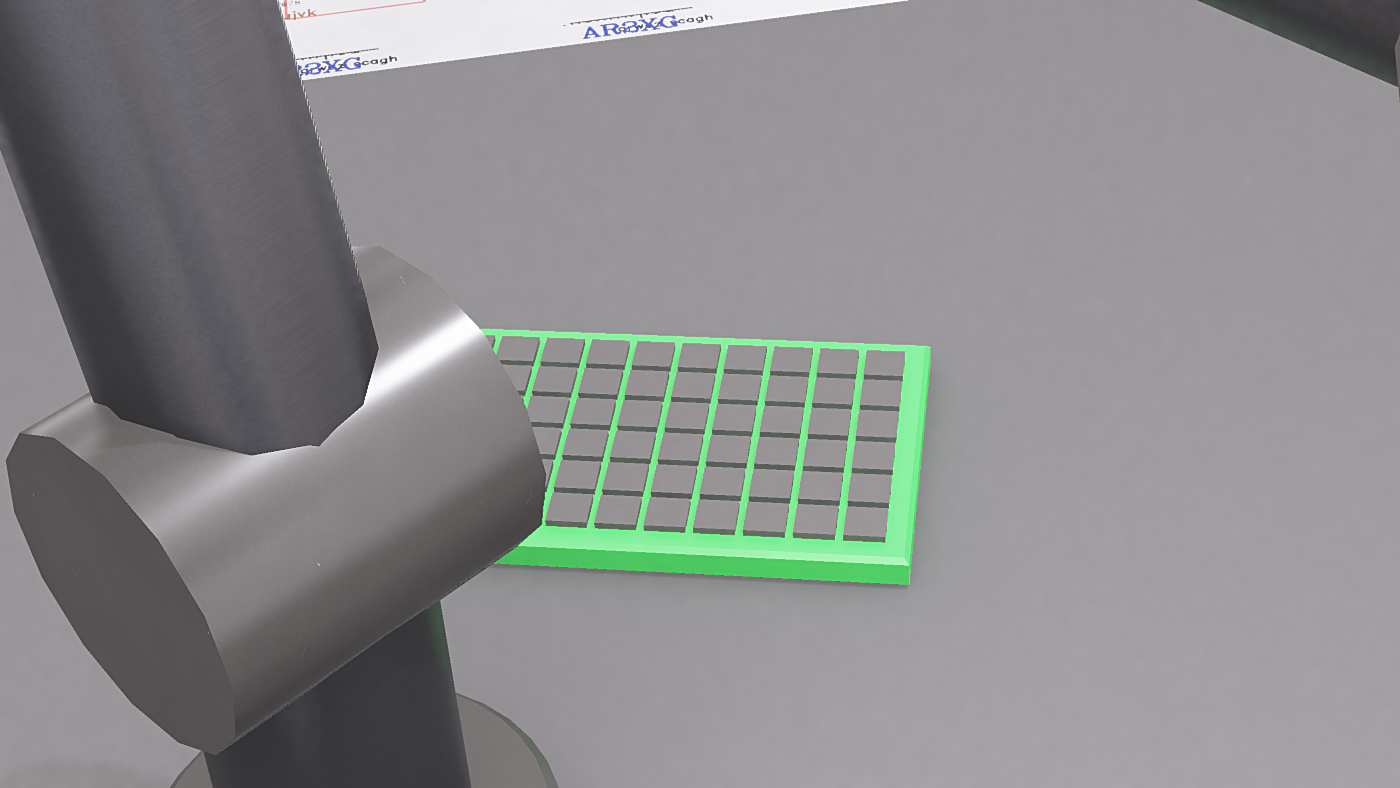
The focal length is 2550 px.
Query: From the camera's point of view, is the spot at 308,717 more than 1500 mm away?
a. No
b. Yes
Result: a.
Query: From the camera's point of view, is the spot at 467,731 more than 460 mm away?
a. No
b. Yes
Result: b.
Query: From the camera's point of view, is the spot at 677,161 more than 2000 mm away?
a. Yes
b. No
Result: b.
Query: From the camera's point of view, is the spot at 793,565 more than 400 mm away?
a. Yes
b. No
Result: a.
